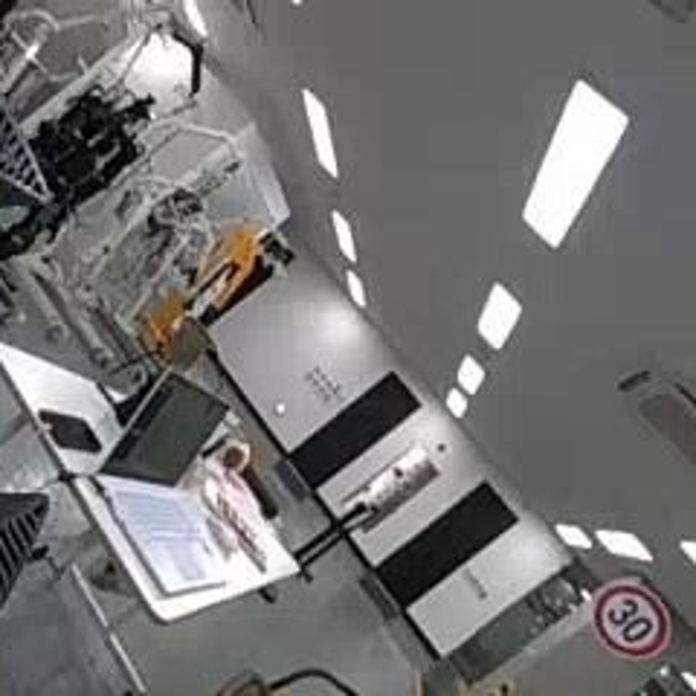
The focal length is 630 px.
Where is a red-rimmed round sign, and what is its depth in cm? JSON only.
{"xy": [633, 622], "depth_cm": 400.8}
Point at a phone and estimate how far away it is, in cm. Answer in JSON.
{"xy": [73, 436], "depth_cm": 114.2}
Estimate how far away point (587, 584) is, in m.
8.727
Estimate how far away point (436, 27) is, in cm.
321.4
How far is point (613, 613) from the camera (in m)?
4.037
